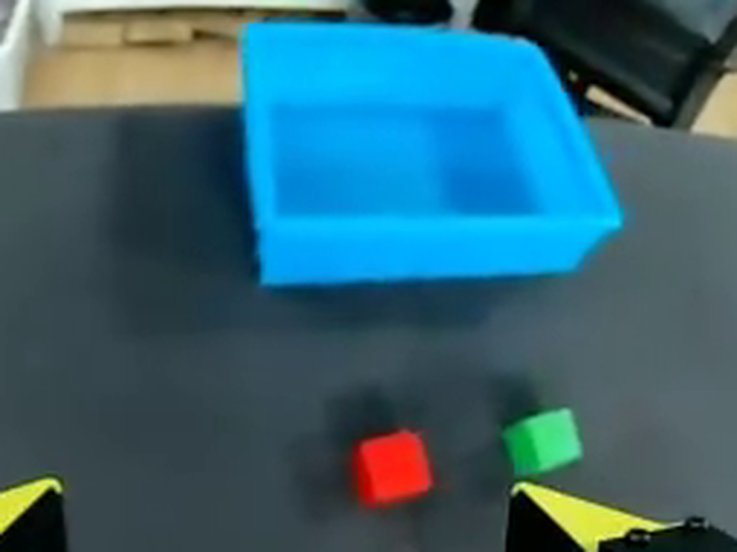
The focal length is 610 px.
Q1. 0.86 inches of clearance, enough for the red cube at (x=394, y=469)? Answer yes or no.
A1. No

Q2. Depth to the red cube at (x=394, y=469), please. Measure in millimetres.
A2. 292 millimetres

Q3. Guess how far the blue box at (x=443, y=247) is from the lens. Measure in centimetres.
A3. 34.5 centimetres

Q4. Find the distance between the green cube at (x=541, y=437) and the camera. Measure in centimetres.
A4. 31.0 centimetres

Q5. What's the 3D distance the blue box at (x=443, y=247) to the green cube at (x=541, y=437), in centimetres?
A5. 12.3 centimetres

